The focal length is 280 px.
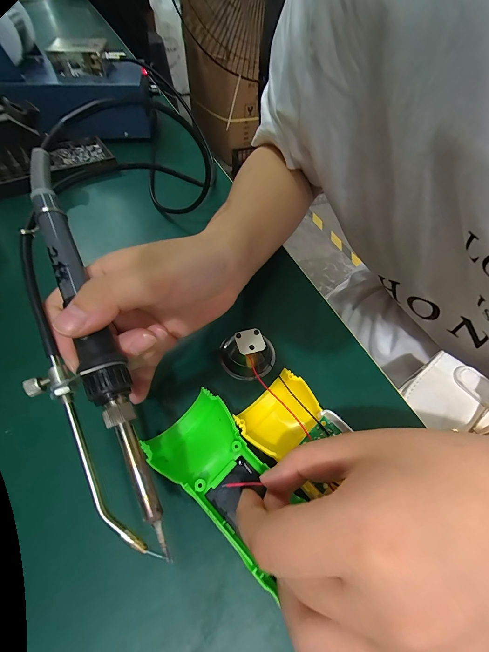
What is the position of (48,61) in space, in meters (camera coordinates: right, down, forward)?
(-0.262, -0.353, 0.378)

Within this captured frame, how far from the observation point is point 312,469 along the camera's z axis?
134 mm

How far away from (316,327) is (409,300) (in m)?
0.08

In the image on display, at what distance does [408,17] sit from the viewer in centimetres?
15.1

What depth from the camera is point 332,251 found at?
136.5 centimetres

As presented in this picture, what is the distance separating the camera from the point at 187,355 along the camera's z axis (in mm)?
229

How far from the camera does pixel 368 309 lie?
0.32 meters

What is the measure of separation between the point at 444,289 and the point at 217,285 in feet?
0.54

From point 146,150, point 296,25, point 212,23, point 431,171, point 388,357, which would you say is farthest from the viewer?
point 212,23

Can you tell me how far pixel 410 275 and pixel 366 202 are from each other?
7.0 cm

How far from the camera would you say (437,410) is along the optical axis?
0.21 meters

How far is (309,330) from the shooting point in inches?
9.76

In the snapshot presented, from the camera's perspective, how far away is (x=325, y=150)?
23.3 cm

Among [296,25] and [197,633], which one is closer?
[197,633]

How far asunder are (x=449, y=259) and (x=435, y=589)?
0.584ft

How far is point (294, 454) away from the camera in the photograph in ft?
0.47

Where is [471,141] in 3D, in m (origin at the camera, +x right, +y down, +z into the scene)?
(0.114, -0.093, 0.142)

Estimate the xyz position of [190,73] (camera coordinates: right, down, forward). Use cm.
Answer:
(-27.8, -129.4, 144.9)

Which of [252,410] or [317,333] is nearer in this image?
[252,410]

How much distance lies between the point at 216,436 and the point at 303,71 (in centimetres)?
26.3

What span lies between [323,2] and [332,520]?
0.28 metres

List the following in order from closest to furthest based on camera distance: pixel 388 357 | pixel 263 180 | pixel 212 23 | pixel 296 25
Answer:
pixel 296 25 → pixel 263 180 → pixel 388 357 → pixel 212 23

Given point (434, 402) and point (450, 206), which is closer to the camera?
point (450, 206)
